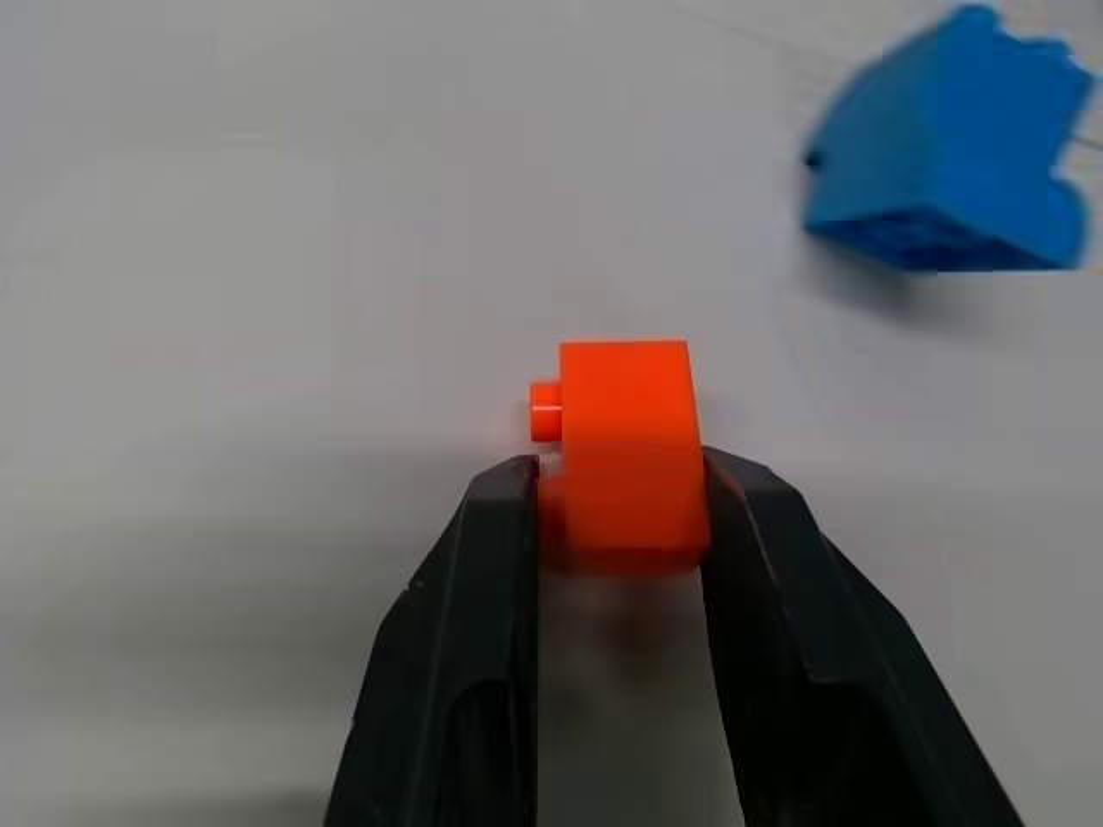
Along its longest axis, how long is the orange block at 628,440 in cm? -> 3.2
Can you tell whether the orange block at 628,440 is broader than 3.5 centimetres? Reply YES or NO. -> NO.
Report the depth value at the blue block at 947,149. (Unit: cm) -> 10.0
